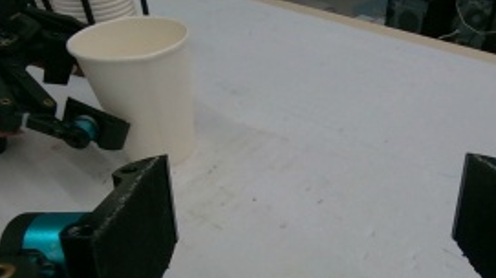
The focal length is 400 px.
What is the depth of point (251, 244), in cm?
24.3
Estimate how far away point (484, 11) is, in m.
1.487
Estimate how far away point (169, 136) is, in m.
0.282
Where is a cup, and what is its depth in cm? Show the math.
Location: (125, 59)
Edge pixels: (96, 95), (191, 87)
Size in the image = √((191 − 96)² + (95 − 87)²) = 95 px
Physical size ≈ 6.1 cm
Depth = focal length × physical size / size in the image = 400 × 6.1 / 95 = 25.7 cm
